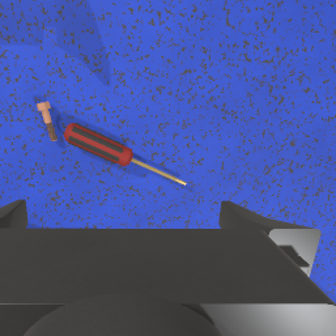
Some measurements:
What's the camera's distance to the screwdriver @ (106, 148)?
It's about 8.4 inches away.
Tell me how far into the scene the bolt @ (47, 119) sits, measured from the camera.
Somewhere near 8.1 inches.
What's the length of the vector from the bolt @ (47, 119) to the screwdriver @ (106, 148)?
Somewhere around 2.1 inches.
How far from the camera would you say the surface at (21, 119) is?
Close to 8.2 inches.
